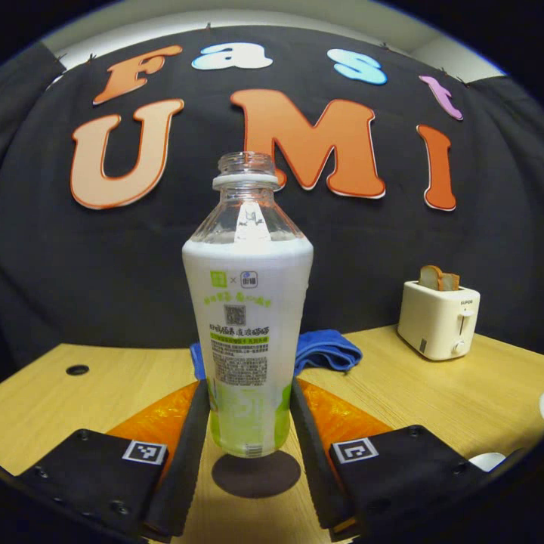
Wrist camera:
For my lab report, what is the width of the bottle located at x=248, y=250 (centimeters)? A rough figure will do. 5 cm
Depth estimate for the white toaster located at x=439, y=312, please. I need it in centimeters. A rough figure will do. 36 cm
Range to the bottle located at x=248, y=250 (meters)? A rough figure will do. 0.09 m
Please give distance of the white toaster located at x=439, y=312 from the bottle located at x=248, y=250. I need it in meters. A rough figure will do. 0.48 m
